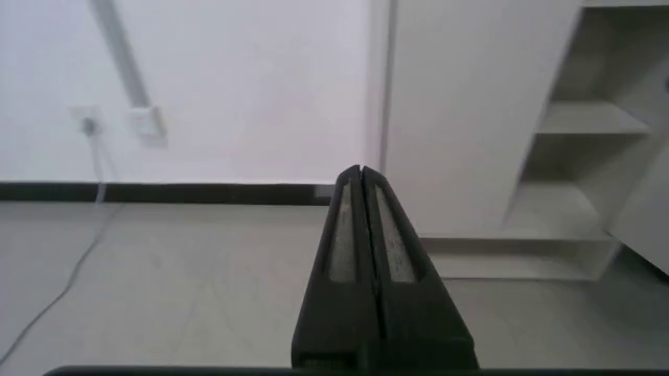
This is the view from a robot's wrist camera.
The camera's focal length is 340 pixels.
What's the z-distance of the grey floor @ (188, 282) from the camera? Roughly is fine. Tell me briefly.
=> I'd estimate 65 centimeters.
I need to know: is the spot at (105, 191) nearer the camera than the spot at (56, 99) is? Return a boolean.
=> false
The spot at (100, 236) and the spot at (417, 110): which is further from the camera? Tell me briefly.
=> The spot at (100, 236) is more distant.
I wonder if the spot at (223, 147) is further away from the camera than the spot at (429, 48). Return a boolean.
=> true
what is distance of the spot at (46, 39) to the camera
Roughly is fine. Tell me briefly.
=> The camera is 63 centimeters from the spot at (46, 39).
